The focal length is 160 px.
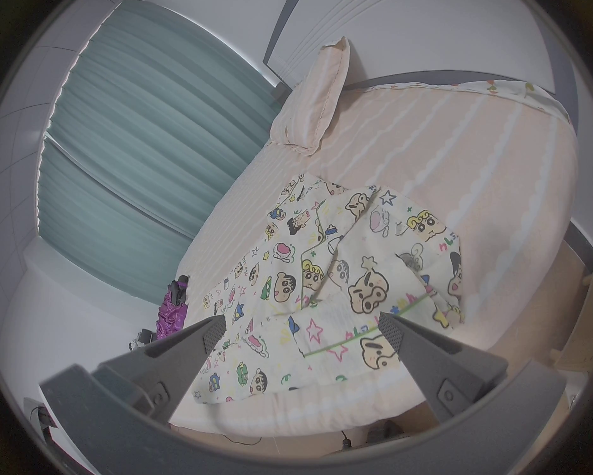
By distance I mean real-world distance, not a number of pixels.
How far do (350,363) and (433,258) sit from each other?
13.9 cm

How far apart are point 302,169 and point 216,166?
4.321 ft

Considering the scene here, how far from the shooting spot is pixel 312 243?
286 mm

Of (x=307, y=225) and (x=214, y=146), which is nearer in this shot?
(x=307, y=225)

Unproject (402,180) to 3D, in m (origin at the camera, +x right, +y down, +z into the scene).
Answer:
(0.163, -0.088, 0.216)

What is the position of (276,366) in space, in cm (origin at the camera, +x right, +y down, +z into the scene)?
(-3.0, 18.7, 19.9)

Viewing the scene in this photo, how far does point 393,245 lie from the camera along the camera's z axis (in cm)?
18.6

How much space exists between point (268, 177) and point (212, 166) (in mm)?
1093

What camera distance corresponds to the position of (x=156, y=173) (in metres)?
1.21

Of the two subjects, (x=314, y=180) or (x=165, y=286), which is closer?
(x=314, y=180)

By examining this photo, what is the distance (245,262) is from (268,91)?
1.64 meters

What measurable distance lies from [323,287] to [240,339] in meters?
0.20

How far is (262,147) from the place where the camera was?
147.0 cm

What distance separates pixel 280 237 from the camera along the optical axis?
1.133 ft

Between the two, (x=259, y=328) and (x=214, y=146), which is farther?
(x=214, y=146)

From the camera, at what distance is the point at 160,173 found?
123.1 cm

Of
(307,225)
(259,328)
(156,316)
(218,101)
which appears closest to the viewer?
(259,328)

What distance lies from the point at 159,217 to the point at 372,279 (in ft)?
6.60

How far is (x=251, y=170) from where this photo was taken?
100.8 centimetres

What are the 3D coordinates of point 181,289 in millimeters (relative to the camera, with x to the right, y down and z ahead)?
(-658, 297, 799)

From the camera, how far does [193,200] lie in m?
1.49

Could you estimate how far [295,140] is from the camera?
0.54 meters

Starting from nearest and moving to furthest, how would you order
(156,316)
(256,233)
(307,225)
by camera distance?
(307,225) → (256,233) → (156,316)
